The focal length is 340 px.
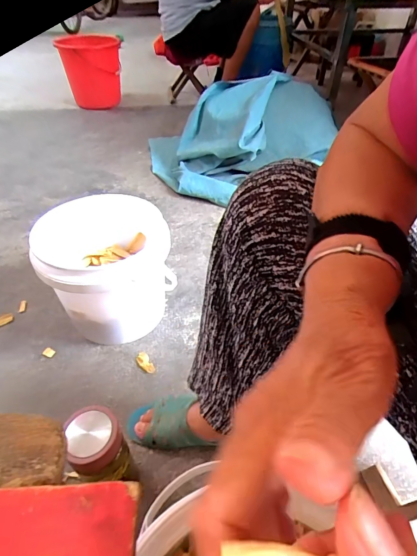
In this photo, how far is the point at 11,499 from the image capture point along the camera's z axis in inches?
5.08

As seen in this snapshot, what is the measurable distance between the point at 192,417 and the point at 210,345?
0.165 m

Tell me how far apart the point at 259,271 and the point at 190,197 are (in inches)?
33.89

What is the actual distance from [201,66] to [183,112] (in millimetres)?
560

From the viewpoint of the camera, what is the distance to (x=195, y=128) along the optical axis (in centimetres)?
119.7

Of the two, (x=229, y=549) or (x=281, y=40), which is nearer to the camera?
(x=229, y=549)

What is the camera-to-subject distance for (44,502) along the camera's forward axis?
0.422 ft

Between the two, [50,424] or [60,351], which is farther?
[60,351]

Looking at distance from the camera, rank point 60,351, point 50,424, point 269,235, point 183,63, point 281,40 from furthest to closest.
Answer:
point 281,40
point 183,63
point 60,351
point 269,235
point 50,424

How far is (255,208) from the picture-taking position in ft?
1.027

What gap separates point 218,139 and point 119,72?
33.64 inches

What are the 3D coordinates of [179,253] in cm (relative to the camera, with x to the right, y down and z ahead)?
(-8.0, -6.7, 94.2)

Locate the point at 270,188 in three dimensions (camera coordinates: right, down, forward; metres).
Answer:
(0.056, -0.081, 0.308)

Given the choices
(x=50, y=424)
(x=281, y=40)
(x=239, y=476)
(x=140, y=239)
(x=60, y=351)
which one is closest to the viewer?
(x=239, y=476)

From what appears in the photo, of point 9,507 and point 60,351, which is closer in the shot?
point 9,507

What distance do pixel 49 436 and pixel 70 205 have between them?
2.042ft

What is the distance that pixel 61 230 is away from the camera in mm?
736

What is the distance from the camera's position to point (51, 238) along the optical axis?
744 millimetres

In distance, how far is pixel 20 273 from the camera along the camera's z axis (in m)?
0.864

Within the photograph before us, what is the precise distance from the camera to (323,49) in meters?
2.366

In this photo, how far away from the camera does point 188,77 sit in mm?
1874

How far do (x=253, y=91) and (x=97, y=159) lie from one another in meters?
0.630

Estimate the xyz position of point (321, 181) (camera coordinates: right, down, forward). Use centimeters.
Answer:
(9.5, -8.0, 28.4)
